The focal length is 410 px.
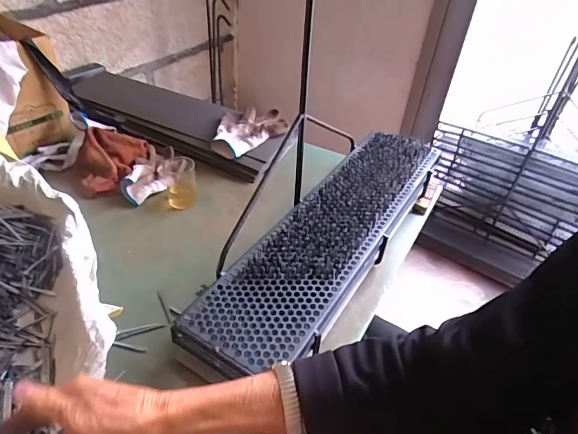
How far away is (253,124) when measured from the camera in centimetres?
90.2

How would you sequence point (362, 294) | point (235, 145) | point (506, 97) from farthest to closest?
1. point (506, 97)
2. point (235, 145)
3. point (362, 294)

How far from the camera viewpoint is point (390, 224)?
0.655 metres

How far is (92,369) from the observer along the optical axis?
44.6 centimetres

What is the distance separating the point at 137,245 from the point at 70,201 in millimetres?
148

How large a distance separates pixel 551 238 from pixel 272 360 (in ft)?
4.651

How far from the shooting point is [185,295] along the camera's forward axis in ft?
1.958

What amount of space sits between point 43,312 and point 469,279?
136.3cm

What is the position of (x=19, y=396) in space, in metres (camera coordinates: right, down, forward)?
(-0.230, 0.153, 0.330)

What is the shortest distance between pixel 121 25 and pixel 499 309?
1.412 meters

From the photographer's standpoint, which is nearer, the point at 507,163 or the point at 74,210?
the point at 74,210

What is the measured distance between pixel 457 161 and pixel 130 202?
1.274m

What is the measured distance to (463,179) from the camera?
5.303 ft

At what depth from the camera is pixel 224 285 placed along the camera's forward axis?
526 millimetres

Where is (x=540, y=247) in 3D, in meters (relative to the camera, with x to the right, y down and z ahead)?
(0.896, 0.111, 1.529)

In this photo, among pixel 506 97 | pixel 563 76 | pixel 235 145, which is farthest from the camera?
pixel 506 97

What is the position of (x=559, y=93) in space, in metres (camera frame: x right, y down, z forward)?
(0.882, -0.404, 1.400)

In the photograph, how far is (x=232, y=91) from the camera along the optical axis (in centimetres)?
201.8

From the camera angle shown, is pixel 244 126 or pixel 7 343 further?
pixel 244 126

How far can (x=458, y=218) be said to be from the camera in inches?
63.19

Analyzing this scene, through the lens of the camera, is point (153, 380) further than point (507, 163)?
No

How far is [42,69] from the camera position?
30.62 inches

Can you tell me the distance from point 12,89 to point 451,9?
4.078 feet
